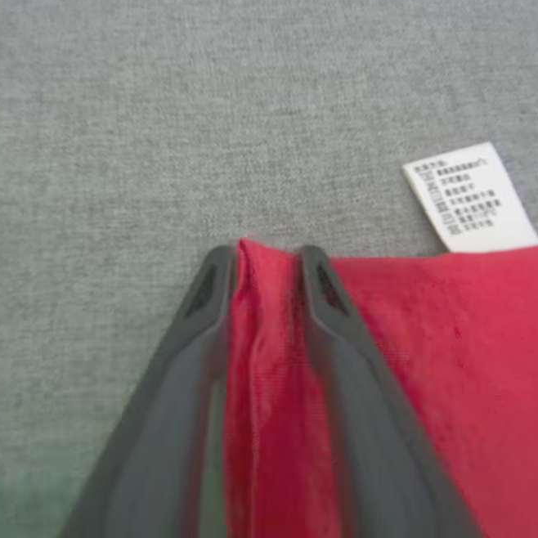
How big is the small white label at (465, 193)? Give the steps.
Actual size ≈ 2.8 cm
Edges: (445, 153), (494, 250)
Size in the image = √((494 − 445)² + (250 − 153)²) = 109 px
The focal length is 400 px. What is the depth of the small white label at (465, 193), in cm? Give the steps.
Distance = focal length × actual size / size in the image = 400 × 2.8 / 109 = 10.3 cm
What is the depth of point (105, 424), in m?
0.084
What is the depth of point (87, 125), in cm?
10.4
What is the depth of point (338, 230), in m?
0.098
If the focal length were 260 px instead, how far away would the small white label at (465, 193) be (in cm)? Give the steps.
Distance = focal length × actual size / size in the image = 260 × 2.8 / 109 = 6.7 cm
